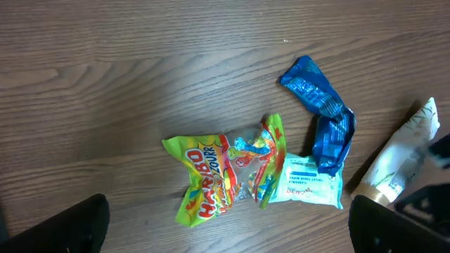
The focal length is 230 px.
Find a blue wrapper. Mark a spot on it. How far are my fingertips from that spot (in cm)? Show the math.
Where the fingertips would meet: at (223, 208), depth ≈ 9.5 cm
Blue wrapper: at (304, 79), depth ≈ 32.1 cm
Ahead = object depth − fingertip depth = 32.1 − 9.5 = 22.6 cm
Right of the fingertips ≈ 11.1 cm
Down from the fingertips ≈ -10.1 cm
Distance = √(ahead² + right² + down²) = √(22.6² + 11.1² + (-10.1)²) = 27.1 cm
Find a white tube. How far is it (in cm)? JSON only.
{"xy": [394, 168], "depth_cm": 35.7}
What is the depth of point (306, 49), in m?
0.347
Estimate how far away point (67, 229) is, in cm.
7.3
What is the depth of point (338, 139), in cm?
32.2
